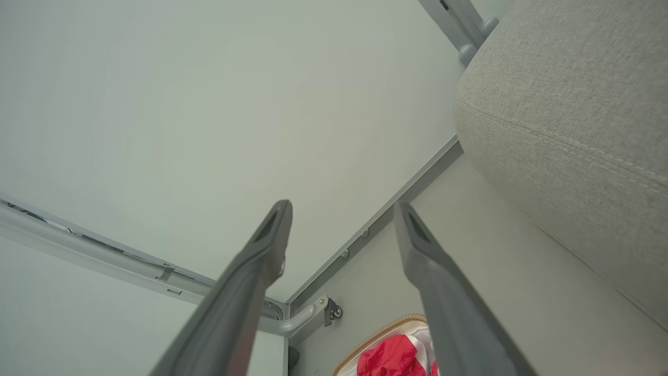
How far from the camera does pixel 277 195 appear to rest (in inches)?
28.31

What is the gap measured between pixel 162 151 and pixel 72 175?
23.1cm

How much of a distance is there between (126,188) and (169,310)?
0.338 metres

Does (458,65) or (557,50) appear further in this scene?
(458,65)

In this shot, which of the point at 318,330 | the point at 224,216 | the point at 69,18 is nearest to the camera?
the point at 69,18

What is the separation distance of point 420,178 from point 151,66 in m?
0.709

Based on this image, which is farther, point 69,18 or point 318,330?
point 318,330

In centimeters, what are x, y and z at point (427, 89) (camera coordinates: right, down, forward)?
(22.8, -23.8, 61.8)

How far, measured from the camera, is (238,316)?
0.065 m

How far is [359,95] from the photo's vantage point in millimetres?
609

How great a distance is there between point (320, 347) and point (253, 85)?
78.2 centimetres

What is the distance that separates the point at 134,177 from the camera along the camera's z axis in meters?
0.629

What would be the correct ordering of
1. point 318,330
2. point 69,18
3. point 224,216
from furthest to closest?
point 318,330 → point 224,216 → point 69,18

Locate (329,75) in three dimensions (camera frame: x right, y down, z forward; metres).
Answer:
(-0.010, -0.254, 0.579)

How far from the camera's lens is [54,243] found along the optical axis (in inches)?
22.82

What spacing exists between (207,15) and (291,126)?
0.274 m

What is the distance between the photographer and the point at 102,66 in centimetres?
49.5

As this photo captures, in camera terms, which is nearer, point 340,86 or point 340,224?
point 340,86

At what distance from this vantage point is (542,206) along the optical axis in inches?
10.38

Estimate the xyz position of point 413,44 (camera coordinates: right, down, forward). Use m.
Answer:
(0.178, -0.319, 0.565)

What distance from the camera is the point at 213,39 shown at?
510mm

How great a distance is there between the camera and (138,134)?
578mm

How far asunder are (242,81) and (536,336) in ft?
2.408
